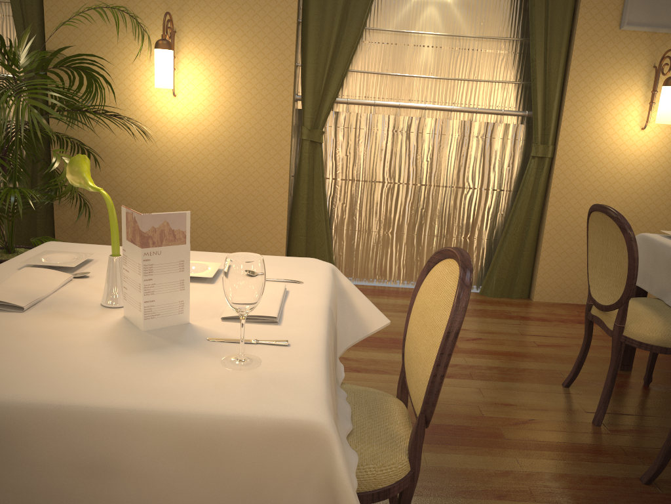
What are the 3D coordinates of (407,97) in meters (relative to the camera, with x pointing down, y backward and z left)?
(-1.10, -4.16, -0.51)

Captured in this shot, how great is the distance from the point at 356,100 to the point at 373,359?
193 cm

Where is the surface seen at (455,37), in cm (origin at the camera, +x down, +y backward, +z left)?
(-149, -406, -84)

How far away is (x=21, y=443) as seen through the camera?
3.34ft

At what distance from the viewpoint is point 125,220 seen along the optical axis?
135 centimetres

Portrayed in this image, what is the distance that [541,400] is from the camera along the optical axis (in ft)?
9.08

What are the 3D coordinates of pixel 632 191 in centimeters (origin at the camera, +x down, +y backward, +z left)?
(-43, -409, -209)

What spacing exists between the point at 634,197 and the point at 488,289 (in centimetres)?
120

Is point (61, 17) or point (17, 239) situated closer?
point (61, 17)

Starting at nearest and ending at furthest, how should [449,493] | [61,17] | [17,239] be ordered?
[449,493]
[61,17]
[17,239]

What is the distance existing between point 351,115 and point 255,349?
3.11m

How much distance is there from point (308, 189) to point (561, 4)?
2.07 meters

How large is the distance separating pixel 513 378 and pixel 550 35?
2322 millimetres

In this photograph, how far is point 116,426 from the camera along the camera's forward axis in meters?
1.01

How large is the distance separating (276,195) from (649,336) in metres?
2.51

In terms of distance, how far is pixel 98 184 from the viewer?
407 cm

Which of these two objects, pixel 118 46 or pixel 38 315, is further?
pixel 118 46

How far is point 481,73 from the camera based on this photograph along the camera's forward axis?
162 inches

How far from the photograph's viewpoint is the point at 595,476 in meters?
2.20

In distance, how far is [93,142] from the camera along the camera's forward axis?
3997mm

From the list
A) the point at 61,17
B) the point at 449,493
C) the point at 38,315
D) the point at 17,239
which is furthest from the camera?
the point at 17,239

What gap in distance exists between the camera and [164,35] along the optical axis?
11.7 ft

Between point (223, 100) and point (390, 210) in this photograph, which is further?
point (390, 210)
